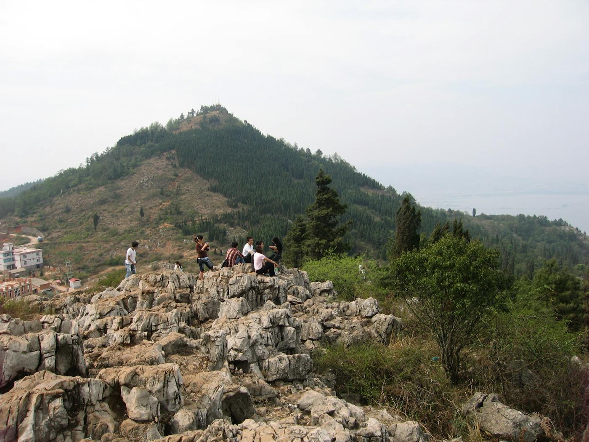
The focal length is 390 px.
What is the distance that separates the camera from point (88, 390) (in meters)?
6.56

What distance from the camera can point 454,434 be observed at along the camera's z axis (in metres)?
9.62

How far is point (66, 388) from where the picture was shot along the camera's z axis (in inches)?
250

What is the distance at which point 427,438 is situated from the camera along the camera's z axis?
8.75 meters

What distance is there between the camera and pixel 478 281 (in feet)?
36.2

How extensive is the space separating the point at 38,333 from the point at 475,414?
10127 millimetres

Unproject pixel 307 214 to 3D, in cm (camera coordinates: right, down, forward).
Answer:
(111, -54, 3234)

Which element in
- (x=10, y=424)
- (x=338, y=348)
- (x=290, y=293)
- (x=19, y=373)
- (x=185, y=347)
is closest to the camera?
(x=10, y=424)

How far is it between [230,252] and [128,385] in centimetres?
760

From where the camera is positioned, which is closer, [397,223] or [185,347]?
[185,347]

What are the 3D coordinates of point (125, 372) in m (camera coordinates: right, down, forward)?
(-3.16, 2.83, 7.23)

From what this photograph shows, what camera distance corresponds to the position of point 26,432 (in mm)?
5668

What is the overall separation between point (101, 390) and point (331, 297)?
11.6m

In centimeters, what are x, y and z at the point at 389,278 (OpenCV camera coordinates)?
(582, 351, 2366)

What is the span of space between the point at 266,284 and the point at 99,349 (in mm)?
5189

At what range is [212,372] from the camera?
8312mm

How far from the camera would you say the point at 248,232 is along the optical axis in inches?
3022

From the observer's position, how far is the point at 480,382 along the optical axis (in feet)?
37.8

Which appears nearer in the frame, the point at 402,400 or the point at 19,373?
the point at 19,373

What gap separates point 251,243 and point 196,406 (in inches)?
312

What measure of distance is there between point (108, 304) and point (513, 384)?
12.1 metres

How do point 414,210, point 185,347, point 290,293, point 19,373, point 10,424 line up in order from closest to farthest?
point 10,424 < point 19,373 < point 185,347 < point 290,293 < point 414,210

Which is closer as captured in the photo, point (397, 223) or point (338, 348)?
point (338, 348)
